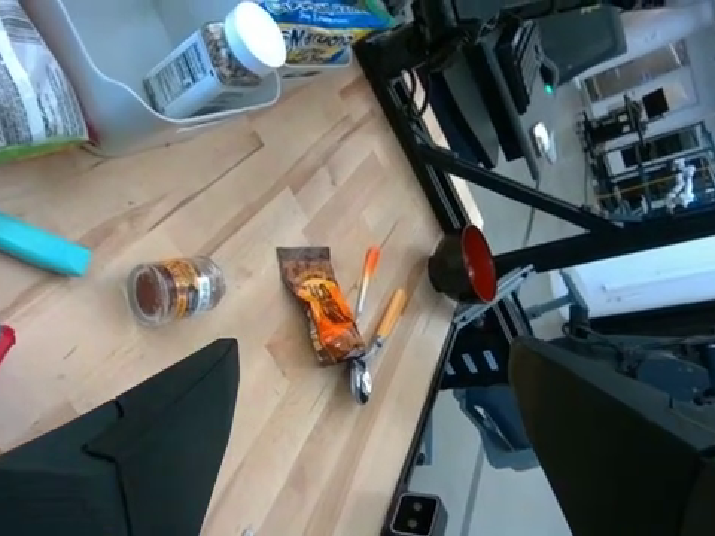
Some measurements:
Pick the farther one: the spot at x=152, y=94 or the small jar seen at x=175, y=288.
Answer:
spot at x=152, y=94
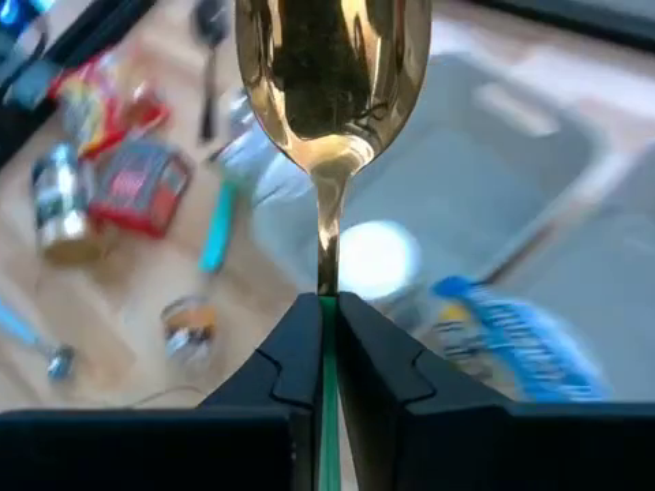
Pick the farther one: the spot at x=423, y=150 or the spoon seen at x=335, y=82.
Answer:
spot at x=423, y=150
